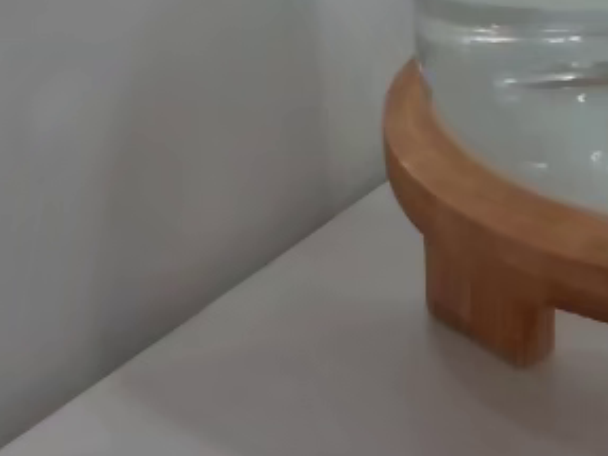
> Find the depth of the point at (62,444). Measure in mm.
342
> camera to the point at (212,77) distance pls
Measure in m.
0.384
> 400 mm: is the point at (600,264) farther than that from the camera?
no
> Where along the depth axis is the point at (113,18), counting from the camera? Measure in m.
0.348
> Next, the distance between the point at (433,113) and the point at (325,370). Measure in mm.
120
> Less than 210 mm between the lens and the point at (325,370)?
no
